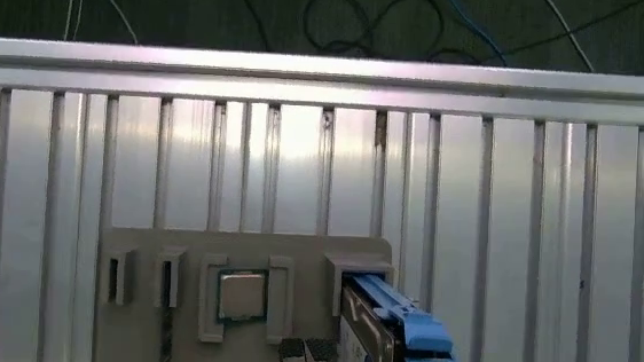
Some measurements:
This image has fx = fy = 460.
The distance from the camera to the disk is twenty centimetres.
Edge to edge, the small square chip spans three centimetres.
Straight-line distance, the small square chip at pixel (243, 296) to the disk at pixel (378, 337): fourteen centimetres.
